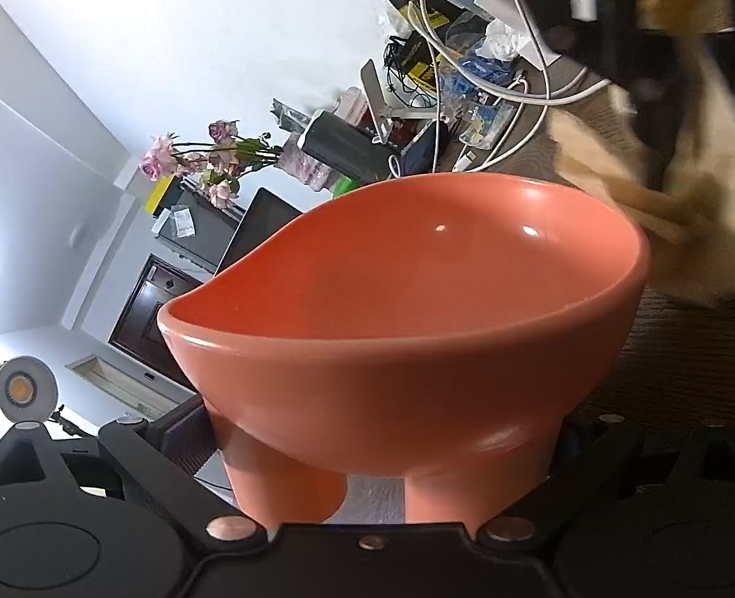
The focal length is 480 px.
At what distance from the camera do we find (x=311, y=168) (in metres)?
1.16

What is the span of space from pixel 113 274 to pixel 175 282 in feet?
2.14

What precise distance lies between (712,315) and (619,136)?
13.1 cm

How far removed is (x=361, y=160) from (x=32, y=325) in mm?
4117

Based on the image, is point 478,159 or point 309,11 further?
point 309,11

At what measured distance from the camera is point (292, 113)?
0.97m

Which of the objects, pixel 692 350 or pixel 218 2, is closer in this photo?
pixel 692 350

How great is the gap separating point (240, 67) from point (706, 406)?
3.946 feet

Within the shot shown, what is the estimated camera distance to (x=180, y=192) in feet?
10.45

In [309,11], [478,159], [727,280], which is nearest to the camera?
[727,280]

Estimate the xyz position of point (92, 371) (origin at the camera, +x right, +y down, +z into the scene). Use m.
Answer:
(-2.545, 0.696, 3.781)

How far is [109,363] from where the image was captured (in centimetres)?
403.6

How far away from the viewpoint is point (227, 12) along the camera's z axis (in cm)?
81.2

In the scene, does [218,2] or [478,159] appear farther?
[218,2]

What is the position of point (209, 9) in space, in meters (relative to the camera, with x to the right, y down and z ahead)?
(-0.344, -0.616, 0.830)

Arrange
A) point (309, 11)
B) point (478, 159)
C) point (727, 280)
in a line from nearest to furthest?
point (727, 280) < point (478, 159) < point (309, 11)

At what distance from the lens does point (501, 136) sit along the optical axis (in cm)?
38.0

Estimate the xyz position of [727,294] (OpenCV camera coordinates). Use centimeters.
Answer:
(11.4, 0.0, 11.7)

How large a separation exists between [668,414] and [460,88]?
0.47 metres

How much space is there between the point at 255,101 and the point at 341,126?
620 millimetres

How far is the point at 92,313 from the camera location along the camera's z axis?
411.0 centimetres

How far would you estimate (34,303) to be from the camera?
11.069ft

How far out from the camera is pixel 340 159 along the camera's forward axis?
765 millimetres
